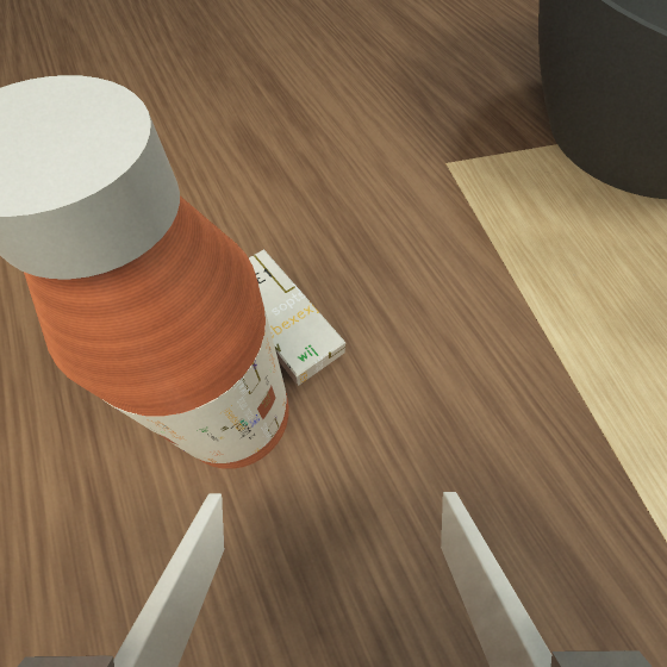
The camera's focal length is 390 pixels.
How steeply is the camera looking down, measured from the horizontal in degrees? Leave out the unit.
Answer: 62
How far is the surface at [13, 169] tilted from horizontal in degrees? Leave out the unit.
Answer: 0
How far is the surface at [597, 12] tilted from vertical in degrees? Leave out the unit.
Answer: 10
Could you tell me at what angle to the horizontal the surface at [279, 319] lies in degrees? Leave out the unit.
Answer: 0
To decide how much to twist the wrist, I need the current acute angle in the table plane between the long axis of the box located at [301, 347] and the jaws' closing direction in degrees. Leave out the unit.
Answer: 52
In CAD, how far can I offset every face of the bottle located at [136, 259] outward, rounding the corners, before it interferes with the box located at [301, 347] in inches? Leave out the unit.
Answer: 0.2
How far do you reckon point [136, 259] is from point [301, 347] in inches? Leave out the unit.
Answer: 4.6
